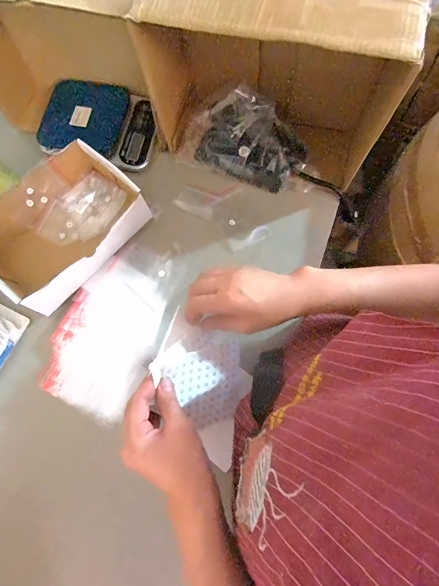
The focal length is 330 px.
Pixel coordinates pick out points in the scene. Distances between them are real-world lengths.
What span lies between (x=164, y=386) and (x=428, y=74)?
0.771 meters

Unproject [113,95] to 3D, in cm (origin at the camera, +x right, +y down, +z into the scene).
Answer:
(-18.9, -35.1, 58.2)

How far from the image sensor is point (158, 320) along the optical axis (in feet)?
1.643

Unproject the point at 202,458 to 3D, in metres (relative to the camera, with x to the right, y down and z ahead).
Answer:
(-0.017, 0.163, 0.322)

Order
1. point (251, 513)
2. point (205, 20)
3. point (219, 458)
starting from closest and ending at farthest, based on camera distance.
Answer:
point (251, 513), point (205, 20), point (219, 458)

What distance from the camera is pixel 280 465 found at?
0.845 ft

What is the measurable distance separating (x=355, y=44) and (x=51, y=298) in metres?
0.479

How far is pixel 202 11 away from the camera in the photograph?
346mm

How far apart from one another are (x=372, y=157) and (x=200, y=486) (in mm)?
838

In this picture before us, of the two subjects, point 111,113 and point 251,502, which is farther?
point 111,113

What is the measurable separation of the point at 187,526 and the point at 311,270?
0.963ft

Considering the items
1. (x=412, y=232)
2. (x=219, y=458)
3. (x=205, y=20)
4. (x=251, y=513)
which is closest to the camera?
(x=251, y=513)

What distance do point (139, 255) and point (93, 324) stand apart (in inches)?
5.28

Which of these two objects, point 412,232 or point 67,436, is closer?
point 67,436

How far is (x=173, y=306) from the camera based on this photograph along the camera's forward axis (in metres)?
0.512

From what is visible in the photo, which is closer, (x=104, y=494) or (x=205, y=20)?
(x=205, y=20)

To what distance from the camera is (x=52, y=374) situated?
0.485m

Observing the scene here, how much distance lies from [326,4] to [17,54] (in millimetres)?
519

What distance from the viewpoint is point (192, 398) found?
0.413 metres

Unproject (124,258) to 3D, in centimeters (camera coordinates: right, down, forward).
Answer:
(-15.5, -5.5, 53.3)

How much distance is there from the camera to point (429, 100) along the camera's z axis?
68.7 cm

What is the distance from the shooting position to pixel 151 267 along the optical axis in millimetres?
533

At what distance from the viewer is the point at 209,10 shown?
34.8 centimetres
